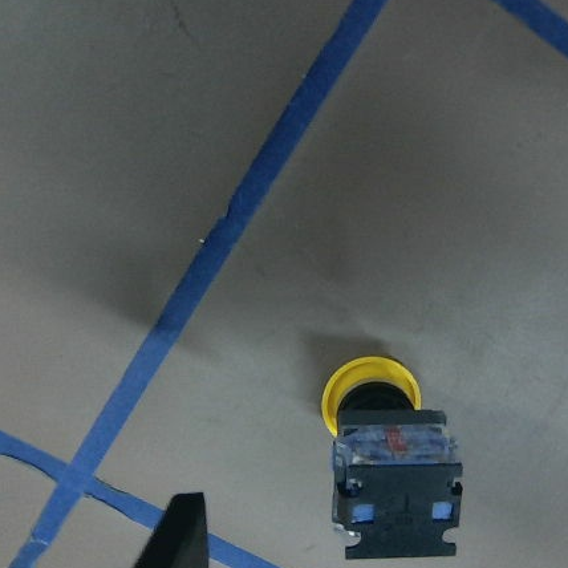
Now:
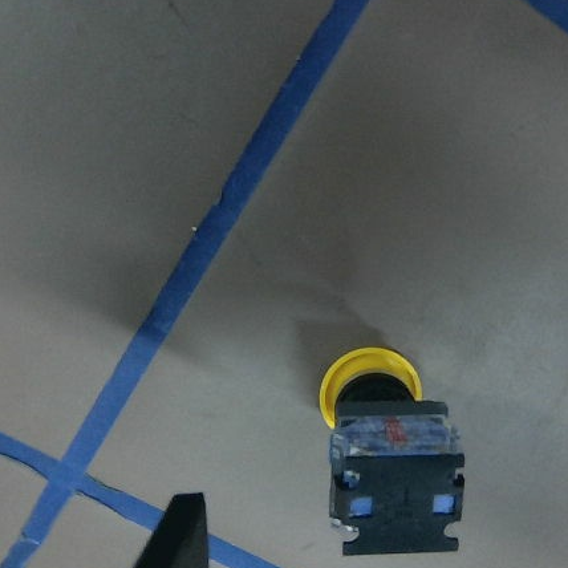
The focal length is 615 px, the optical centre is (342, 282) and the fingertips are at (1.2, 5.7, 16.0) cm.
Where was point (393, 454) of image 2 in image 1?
[394, 462]
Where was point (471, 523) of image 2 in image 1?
[469, 528]
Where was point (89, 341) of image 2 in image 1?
[99, 346]
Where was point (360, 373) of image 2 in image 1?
[361, 381]
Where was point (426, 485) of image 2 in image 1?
[426, 492]
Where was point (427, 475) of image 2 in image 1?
[427, 483]
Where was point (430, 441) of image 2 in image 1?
[430, 450]
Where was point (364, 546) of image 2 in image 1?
[365, 550]
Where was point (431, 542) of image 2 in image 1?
[430, 547]
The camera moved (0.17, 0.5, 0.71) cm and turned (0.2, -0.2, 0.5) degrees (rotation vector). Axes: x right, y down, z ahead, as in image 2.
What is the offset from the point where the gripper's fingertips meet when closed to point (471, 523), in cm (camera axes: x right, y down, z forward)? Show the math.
Same point in image 1: (469, 528)
Lens distortion: small
With the camera's turn undone = (469, 528) rotated by (-0.2, 0.2, -0.5) degrees = (474, 530)
Shift in y = 530 - 523 = 7 px, too small to triangulate
Depth by eye ≈ 25.6 cm
Right of the camera = (x - centre x) * depth / focal length = (471 - 342) * 25.6 / 615 = 5.4 cm
Down from the camera = (y - centre y) * depth / focal length = (523 - 282) * 25.6 / 615 = 10.0 cm
From the fingertips = (right, down, depth) - fingertips = (5.4, 10.0, 25.6) - (1.2, 5.7, 16.0) = (4.2, 4.3, 9.6) cm
Would the fingertips close on that exact spot? no
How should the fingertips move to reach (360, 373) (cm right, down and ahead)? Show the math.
Same point in image 1: (361, 381)
Lens distortion: small
With the camera's turn undone = (361, 381) rotated by (-0.2, 0.2, -0.5) degrees = (364, 383)
Shift in y = 383 - 373 = 10 px
Pixels from centre = 383 - 282 = 101 px
Depth = (focal length * move down - pixels from centre * move ahead) / shift = (615 * 0.5 - 101 * 0.71) / 10 = (307.5 - 71.71) / 10 = 235.79 / 10 = 23.6 cm
Right of the camera = (x - centre x) * depth / focal length = (360 - 342) * 23.6 / 615 = 0.7 cm
Down from the camera = (y - centre y) * depth / focal length = (373 - 282) * 23.6 / 615 = 3.5 cm
From the fingertips = (right, down, depth) - fingertips = (0.7, 3.5, 23.6) - (1.2, 5.7, 16.0) = (-0.5, -2.2, 7.6) cm
Would the fingertips close on that exact spot? no
